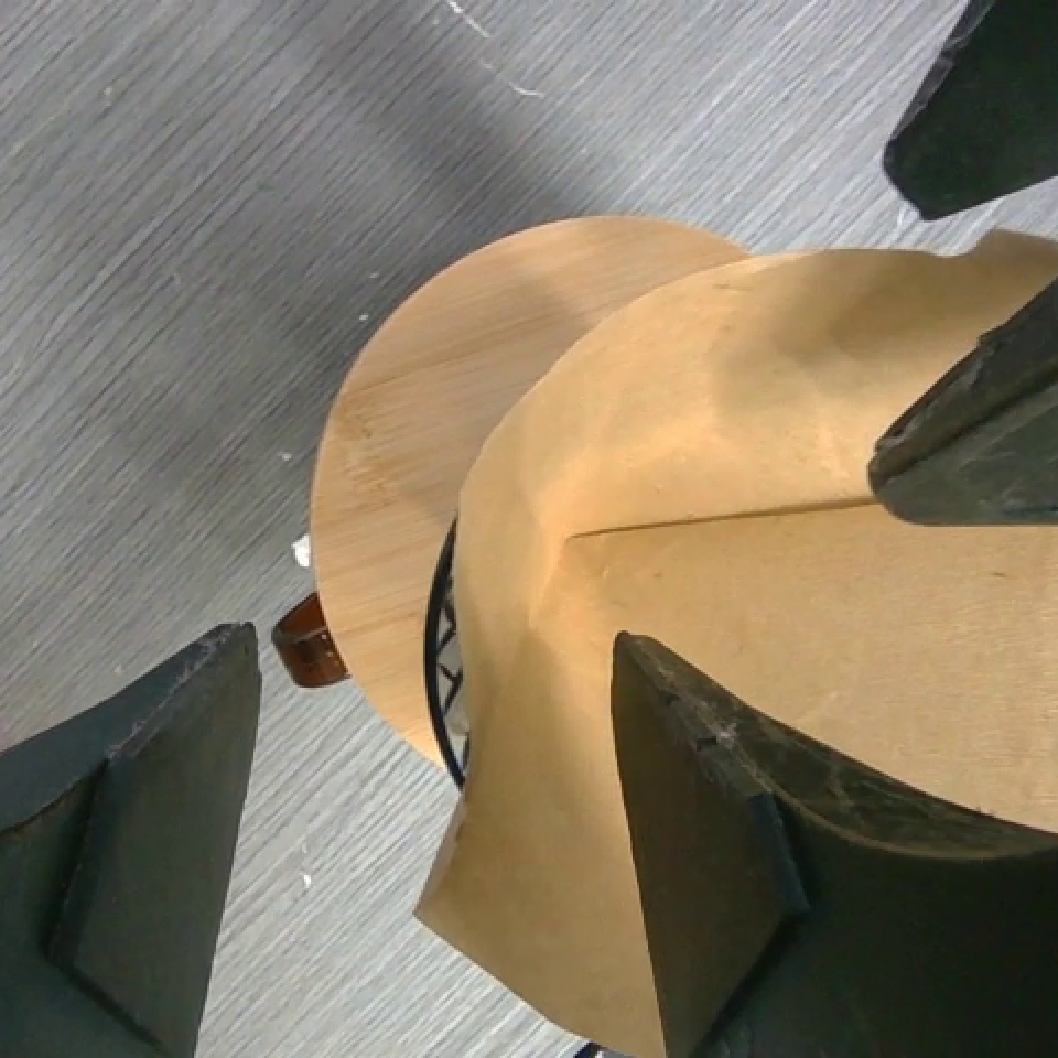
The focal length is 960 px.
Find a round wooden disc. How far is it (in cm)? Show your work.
Pixel: (463, 347)
Endpoints: (341, 650), (607, 216)
Apparent span = √((607 − 341)² + (650 − 216)²) = 509 px
True span ≈ 9.7 cm
Distance from the camera = focal length × true span ÷ apparent span = 960 × 9.7 ÷ 509 = 18.3 cm
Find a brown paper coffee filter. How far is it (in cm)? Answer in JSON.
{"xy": [970, 651], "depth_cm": 13.5}
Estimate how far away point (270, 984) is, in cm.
30.0
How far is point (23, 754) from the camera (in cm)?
9.4
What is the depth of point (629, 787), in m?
0.13
